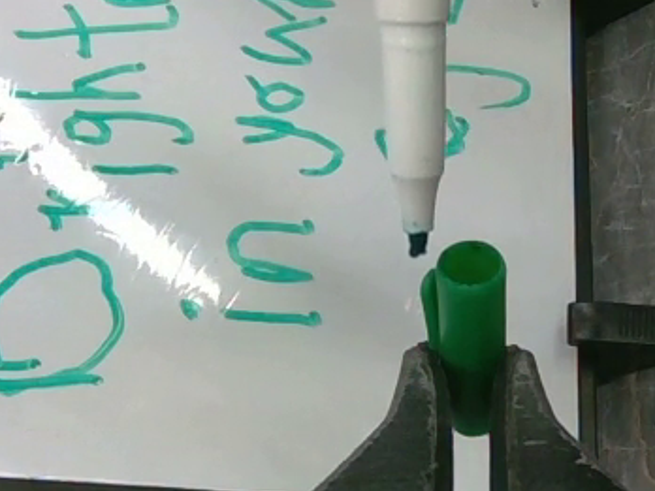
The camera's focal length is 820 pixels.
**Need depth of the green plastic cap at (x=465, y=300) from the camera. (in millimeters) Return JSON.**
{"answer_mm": 123}

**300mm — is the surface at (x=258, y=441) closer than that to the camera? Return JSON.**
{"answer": true}

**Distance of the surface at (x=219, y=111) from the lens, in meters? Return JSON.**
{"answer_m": 0.281}

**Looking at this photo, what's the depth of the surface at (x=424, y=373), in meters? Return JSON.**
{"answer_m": 0.128}

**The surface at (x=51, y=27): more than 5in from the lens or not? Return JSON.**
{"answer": true}

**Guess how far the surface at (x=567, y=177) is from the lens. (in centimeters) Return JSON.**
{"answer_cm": 27.0}

